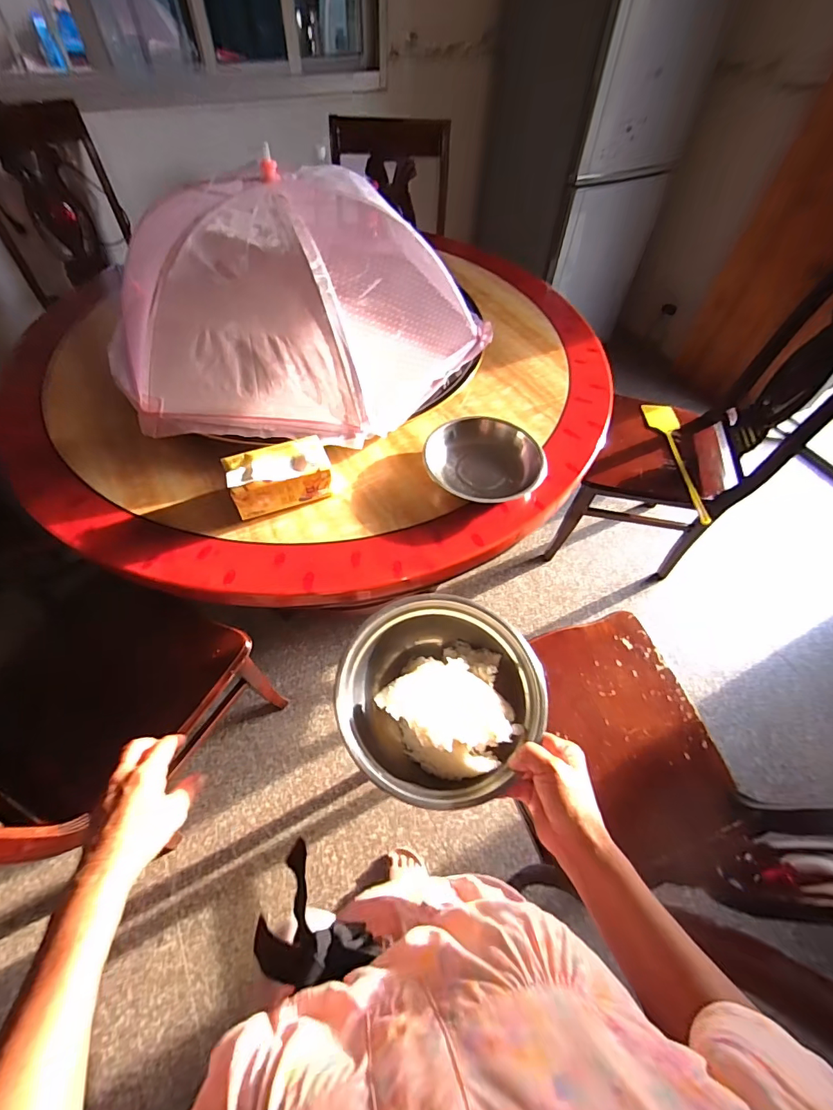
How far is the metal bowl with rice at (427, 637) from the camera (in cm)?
47.5
